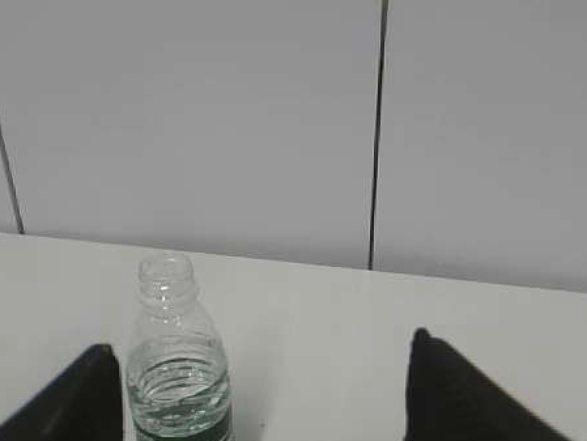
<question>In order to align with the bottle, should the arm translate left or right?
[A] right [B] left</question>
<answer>[B]</answer>
